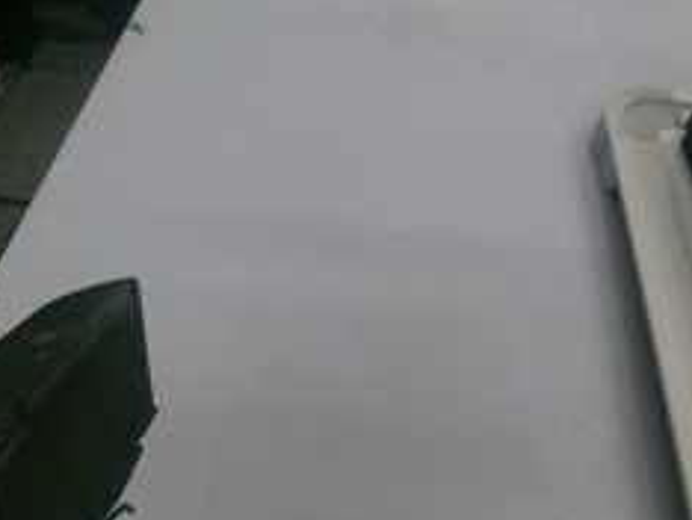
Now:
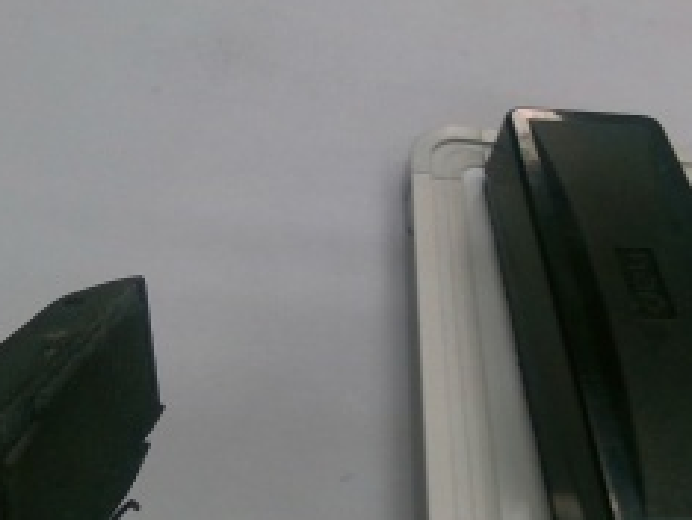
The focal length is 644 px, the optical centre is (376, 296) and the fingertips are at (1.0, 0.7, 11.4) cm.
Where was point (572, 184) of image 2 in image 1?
out of view
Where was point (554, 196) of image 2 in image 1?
out of view
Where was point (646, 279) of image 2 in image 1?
out of view
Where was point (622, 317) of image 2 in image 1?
out of view
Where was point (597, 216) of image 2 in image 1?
out of view
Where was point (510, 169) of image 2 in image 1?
out of view
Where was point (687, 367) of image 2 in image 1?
out of view
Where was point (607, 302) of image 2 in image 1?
out of view
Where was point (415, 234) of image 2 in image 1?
[621, 192]
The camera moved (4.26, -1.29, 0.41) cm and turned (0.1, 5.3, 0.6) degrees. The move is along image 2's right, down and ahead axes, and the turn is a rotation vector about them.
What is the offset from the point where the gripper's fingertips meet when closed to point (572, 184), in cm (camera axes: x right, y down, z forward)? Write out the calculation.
In image 1: out of view, so can't triangulate
Depth ≈ 17.1 cm
Right of the camera = (x − centre x) × depth / focal length = (572 − 376) × 17.1 / 644 = 5.2 cm
Down from the camera = (y − centre y) × depth / focal length = (184 − 296) × 17.1 / 644 = -3.0 cm
From the fingertips = (right, down, depth) − fingertips = (5.2, -3.0, 17.1) − (1.0, 0.7, 11.4) = (4.2, -3.7, 5.7) cm
Would closing now pinch that exact spot? no
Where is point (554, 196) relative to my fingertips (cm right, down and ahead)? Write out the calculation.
In image 1: out of view, so can't triangulate
Depth ≈ 16.9 cm
Right of the camera = (x − centre x) × depth / focal length = (554 − 376) × 16.9 / 644 = 4.7 cm
Down from the camera = (y − centre y) × depth / focal length = (196 − 296) × 16.9 / 644 = -2.6 cm
From the fingertips = (right, down, depth) − fingertips = (4.7, -2.6, 16.9) − (1.0, 0.7, 11.4) = (3.7, -3.3, 5.5) cm
Would closing now pinch that exact spot? no
